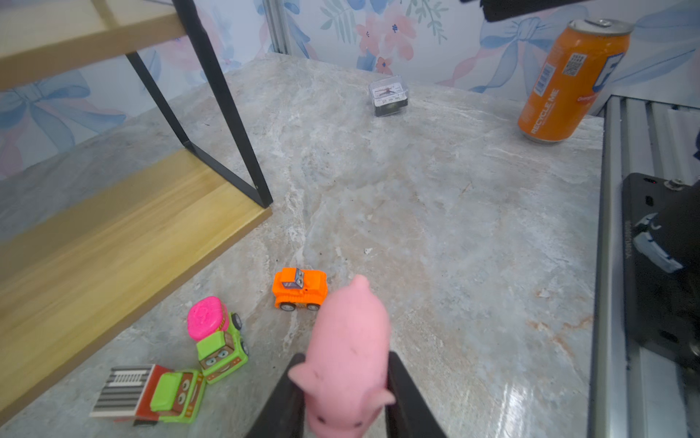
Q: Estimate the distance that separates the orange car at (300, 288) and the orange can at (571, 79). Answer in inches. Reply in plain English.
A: The Euclidean distance from the orange car at (300, 288) to the orange can at (571, 79) measures 14.1 inches.
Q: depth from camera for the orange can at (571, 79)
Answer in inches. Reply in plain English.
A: The estimated depth of the orange can at (571, 79) from the camera is 10.7 inches.
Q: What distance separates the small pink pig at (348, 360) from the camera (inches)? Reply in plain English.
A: As far as I can tell, the small pink pig at (348, 360) is 3.1 inches from the camera.
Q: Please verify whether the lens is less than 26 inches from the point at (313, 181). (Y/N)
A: Y
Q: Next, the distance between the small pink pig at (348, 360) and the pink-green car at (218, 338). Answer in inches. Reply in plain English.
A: The distance from the small pink pig at (348, 360) to the pink-green car at (218, 338) is 5.4 inches.
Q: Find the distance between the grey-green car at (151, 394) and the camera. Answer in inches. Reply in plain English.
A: The grey-green car at (151, 394) is at a depth of 6.0 inches.
